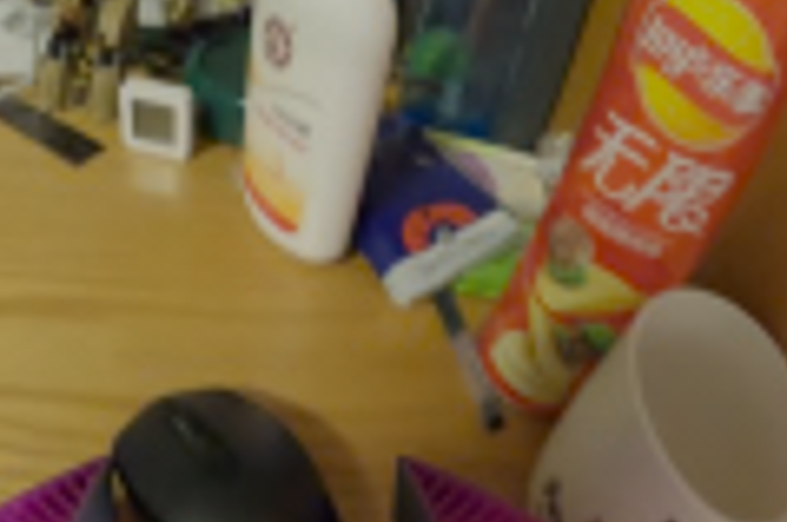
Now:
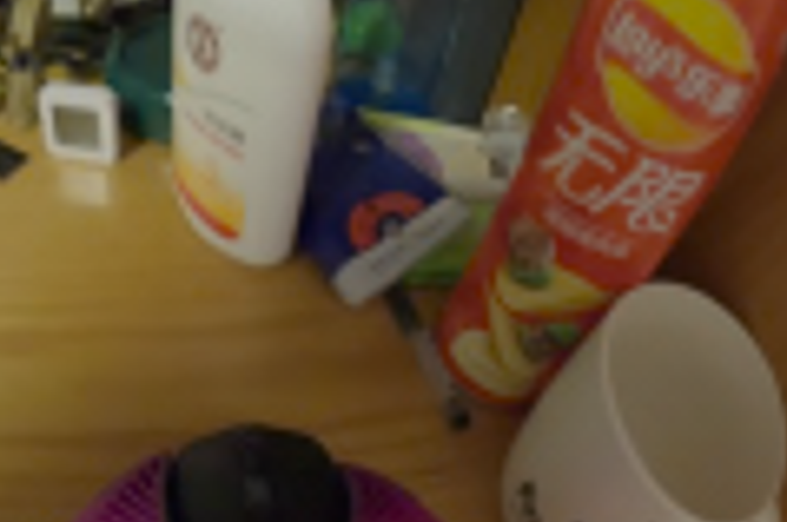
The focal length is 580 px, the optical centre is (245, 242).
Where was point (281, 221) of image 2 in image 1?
[338, 217]
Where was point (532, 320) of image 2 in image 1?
[569, 320]
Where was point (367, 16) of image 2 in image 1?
[436, 43]
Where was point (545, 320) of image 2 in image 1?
[581, 320]
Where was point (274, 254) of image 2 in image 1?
[330, 250]
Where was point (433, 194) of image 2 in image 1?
[485, 207]
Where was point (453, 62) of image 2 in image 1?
[514, 90]
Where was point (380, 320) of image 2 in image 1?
[426, 322]
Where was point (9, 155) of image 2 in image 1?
[87, 144]
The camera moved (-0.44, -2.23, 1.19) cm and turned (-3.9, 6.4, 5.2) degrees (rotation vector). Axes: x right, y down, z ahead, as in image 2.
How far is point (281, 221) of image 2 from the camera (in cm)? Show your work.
In image 1: (338, 217)
Lens distortion: small
With the camera's turn undone = (338, 217) rotated by (3.9, -6.4, -5.2) degrees = (268, 172)
Disparity in y = 172 - 221 = -49 px
Pixels from centre = 172 - 242 = -70 px
Depth = (focal length * move down - pixels from centre * move ahead) / disparity = (580 * (-2.23) - (-70) * 1.19) / (-49) = (-1293.4 - (-83.3)) / (-49) = -1210.1 / (-49) = 24.7 cm
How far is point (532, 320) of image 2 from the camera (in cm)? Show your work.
In image 1: (569, 320)
Lens distortion: too large to triangulate
Depth: about 19.1 cm
